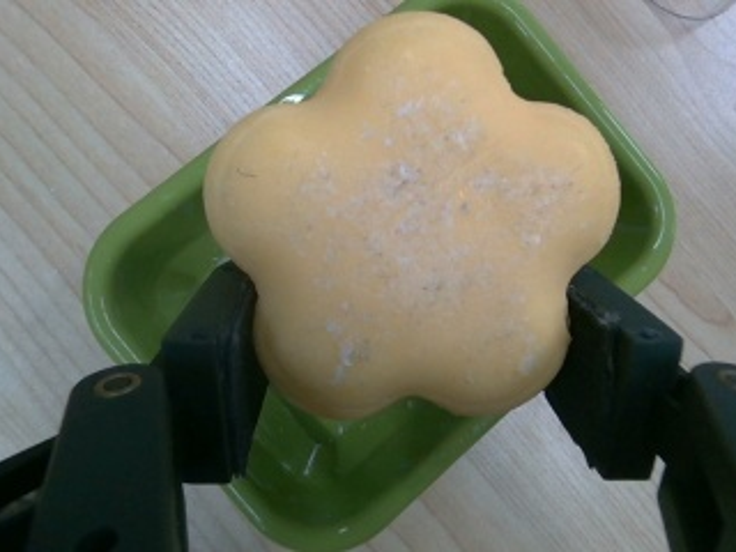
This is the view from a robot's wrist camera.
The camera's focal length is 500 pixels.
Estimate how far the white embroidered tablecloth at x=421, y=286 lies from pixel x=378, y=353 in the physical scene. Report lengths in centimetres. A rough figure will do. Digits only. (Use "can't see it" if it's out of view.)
can't see it

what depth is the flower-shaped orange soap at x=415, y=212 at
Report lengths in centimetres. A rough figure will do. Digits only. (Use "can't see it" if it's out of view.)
7

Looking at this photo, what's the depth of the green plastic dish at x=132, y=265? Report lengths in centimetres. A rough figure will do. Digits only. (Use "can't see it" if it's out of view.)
11

